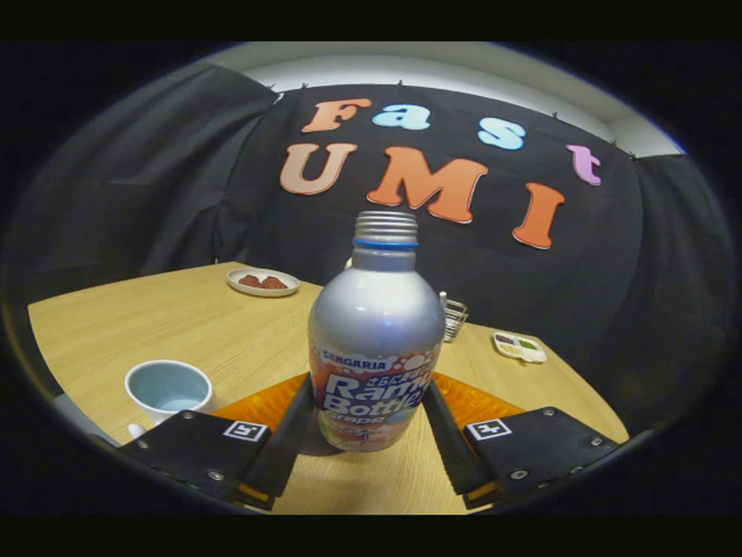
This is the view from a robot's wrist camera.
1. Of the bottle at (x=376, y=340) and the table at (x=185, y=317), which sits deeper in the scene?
The table.
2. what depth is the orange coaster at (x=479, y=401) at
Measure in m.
Roughly 0.102 metres.
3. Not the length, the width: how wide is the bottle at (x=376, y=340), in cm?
Roughly 6.1 centimetres.
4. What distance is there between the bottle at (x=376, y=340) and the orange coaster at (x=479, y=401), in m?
Roughly 0.069 metres.
